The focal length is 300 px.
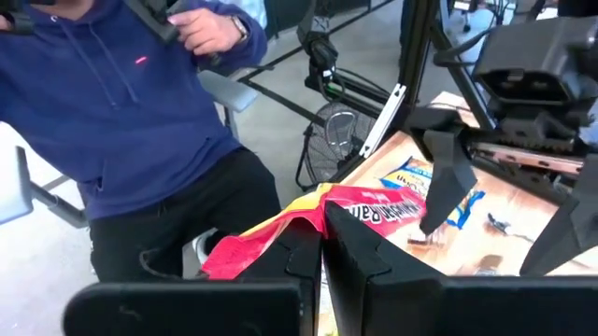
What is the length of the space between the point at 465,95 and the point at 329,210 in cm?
53.8

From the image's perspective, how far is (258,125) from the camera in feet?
7.634

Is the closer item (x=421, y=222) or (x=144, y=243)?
(x=421, y=222)

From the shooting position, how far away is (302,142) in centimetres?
214.0

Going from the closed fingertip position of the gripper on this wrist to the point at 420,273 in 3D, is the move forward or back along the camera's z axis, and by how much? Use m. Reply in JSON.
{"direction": "back", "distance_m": 0.050}

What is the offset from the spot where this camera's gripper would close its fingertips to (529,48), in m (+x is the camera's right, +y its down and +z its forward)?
(0.116, -0.083, 0.055)

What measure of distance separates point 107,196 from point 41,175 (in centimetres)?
157.9

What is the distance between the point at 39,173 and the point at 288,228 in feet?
7.768

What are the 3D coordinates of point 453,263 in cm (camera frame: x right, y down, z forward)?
(22.9, 14.2, 44.6)

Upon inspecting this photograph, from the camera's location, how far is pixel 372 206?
0.410 ft

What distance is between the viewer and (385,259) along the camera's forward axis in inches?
2.57

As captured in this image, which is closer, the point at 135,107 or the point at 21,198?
the point at 135,107

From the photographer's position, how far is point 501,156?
0.221 m

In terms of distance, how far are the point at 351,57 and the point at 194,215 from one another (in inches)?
111.62

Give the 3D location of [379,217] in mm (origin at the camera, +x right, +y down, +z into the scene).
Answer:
(33, 21, 124)

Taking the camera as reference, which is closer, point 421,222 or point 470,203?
point 421,222

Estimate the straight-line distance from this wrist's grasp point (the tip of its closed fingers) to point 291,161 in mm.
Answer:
1913

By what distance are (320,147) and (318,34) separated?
0.909 metres

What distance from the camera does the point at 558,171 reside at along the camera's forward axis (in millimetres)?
196

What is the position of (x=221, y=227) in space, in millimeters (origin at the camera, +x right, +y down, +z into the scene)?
(-202, 160, 810)

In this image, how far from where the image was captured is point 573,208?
16.3 centimetres

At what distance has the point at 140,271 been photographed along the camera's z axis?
72.8 centimetres

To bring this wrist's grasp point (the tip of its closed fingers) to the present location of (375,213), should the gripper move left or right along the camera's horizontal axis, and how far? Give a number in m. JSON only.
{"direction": "right", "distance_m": 0.021}

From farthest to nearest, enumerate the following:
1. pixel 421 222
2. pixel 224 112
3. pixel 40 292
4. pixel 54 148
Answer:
pixel 40 292 > pixel 224 112 > pixel 54 148 > pixel 421 222

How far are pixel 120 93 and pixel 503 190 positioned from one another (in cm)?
74.6

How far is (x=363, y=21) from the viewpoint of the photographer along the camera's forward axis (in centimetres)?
385.9

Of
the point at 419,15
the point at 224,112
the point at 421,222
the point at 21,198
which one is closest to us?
the point at 421,222
